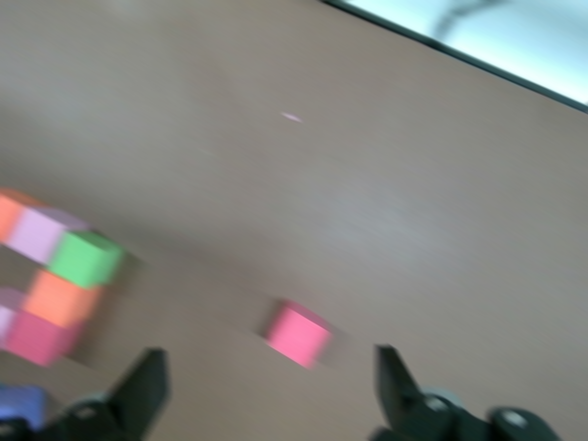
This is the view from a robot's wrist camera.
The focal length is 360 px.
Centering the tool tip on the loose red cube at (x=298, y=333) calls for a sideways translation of 0.7 in to the right.
